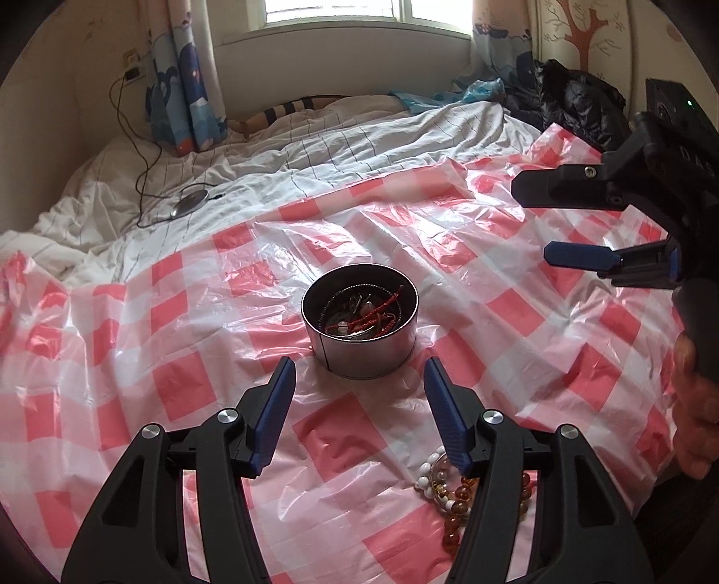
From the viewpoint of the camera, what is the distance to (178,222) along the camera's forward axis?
465mm

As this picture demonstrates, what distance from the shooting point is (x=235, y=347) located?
0.779ft

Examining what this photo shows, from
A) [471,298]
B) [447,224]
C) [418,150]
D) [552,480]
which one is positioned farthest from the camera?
[418,150]

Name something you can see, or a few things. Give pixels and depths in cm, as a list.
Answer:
- tin (360, 333): 23.9 cm

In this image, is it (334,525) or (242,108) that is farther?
(242,108)

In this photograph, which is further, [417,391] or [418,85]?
[418,85]

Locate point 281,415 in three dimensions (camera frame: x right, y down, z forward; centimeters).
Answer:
(-2.9, 4.8, 9.8)

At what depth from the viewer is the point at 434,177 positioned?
0.431 metres

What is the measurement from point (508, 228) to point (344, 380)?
289mm

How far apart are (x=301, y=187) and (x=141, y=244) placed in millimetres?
355

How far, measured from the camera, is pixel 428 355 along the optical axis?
0.761 ft

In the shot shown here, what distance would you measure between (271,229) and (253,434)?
1.165ft

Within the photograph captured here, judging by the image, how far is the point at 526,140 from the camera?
64.3 centimetres

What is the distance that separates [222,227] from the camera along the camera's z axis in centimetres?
40.7

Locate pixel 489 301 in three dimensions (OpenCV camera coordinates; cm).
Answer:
(13.7, 0.9, 26.3)

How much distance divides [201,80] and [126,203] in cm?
44.0

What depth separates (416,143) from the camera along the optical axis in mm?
618

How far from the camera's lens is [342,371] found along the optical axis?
0.223 metres
